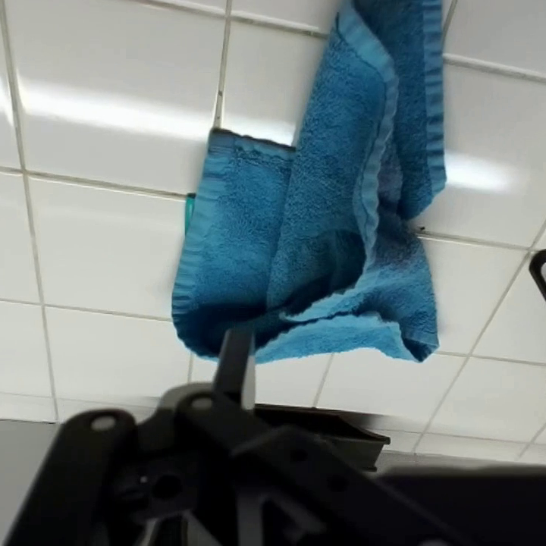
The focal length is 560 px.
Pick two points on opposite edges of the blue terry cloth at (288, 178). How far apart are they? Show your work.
Physical span ~ 14.1 cm
Edge pixels: (203, 175), (443, 185)
Span in pixels = sqrt((443 - 203)**2 + (185 - 175)**2) = 240 px
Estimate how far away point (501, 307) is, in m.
0.418
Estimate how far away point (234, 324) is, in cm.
40.0
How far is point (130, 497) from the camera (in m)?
0.108
